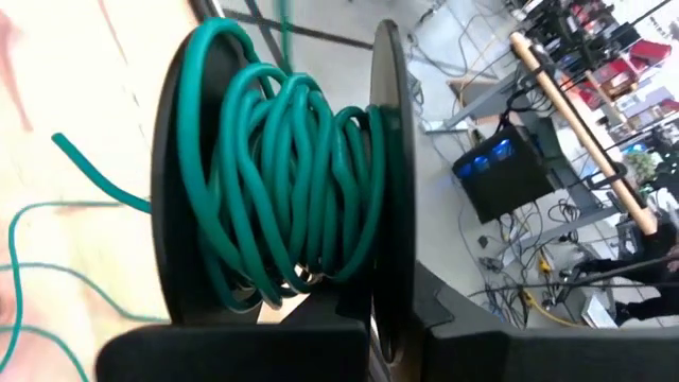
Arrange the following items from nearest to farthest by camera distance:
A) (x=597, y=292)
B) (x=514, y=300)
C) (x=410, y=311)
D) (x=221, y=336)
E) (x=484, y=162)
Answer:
(x=221, y=336) → (x=410, y=311) → (x=514, y=300) → (x=484, y=162) → (x=597, y=292)

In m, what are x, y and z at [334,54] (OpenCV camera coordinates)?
(-0.039, -0.857, 2.118)

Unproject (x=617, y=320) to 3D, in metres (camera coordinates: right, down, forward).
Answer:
(2.056, 0.948, 2.519)

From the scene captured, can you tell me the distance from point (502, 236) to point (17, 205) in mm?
2512

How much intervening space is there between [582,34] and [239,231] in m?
2.601

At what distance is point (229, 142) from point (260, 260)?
0.029m

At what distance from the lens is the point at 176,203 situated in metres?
0.073

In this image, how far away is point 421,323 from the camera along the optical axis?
61mm

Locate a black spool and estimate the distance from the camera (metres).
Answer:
(393,159), 0.073 metres

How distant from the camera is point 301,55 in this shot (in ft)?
6.204

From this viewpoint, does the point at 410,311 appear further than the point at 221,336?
Yes

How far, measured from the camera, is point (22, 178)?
0.757 ft

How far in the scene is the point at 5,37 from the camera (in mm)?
267

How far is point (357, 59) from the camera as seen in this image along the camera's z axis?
2275mm

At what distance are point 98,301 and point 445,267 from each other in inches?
68.89

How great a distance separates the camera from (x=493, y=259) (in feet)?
6.868

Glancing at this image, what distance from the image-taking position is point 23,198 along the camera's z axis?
0.226m

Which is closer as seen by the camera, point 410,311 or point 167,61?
point 410,311
